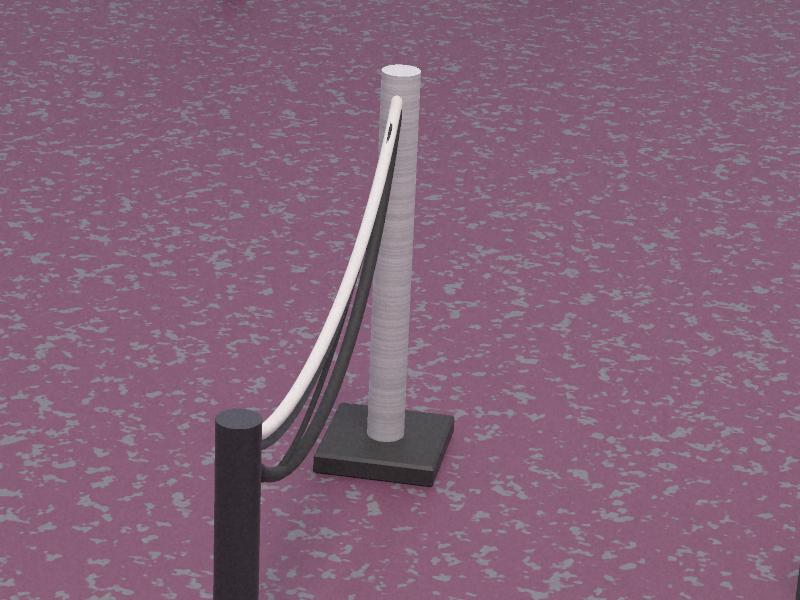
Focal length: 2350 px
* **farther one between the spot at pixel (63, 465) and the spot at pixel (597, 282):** The spot at pixel (597, 282)
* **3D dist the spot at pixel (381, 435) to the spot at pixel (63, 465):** 21 cm
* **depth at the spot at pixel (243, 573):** 113 cm
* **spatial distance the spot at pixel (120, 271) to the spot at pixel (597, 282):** 38 cm
